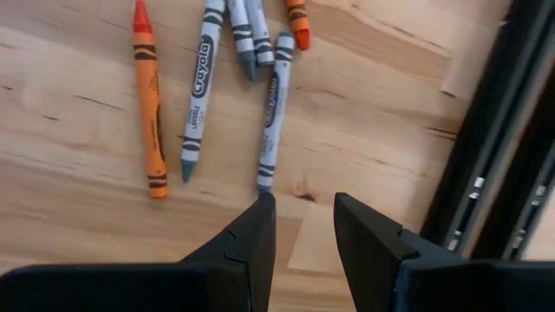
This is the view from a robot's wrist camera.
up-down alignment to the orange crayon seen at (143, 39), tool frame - Up 6.1 centimeters.
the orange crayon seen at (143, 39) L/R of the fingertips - Left.
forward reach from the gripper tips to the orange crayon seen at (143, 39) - 4.0 centimeters.
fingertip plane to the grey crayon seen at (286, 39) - 6.0 centimeters.
